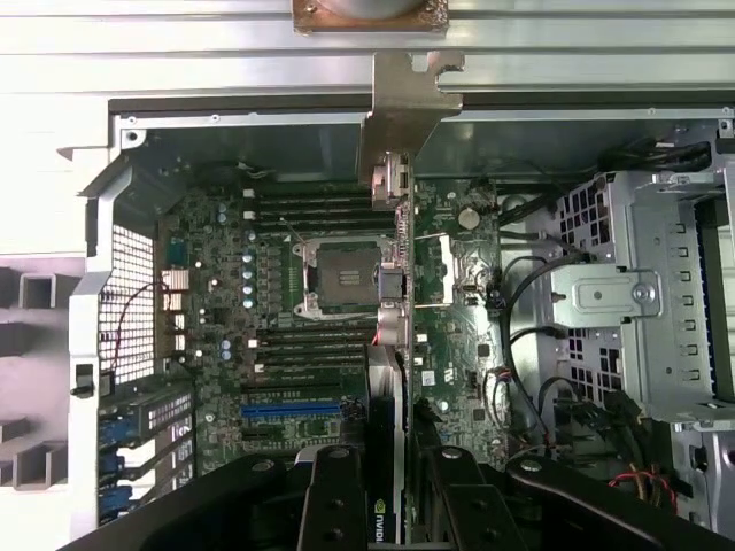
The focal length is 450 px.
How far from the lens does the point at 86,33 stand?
45.0 centimetres

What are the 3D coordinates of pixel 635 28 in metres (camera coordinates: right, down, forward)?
(0.281, -0.264, 0.466)

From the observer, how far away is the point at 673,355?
346 millimetres

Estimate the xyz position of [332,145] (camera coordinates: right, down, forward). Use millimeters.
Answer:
(-25, -98, 326)

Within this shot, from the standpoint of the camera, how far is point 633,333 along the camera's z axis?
34.6cm

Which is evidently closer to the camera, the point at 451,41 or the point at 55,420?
the point at 55,420

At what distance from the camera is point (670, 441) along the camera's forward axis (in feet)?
1.095

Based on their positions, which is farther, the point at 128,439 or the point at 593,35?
the point at 593,35

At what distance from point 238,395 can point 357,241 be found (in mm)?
176

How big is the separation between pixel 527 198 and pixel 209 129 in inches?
12.03

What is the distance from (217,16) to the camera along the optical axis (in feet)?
1.499

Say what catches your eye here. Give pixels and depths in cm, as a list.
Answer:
- silvery end bracket [403,105]: 11.8 cm
- green motherboard [211,311]: 40.8 cm
- open processor socket [342,277]: 41.5 cm
- gpu [388,402]: 13.3 cm

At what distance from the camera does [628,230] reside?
1.149ft

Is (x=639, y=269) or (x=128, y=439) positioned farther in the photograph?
(x=639, y=269)

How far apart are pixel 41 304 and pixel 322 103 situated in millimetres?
306

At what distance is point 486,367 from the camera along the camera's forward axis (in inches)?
16.34

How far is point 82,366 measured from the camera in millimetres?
258

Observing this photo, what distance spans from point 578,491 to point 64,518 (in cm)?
48.1
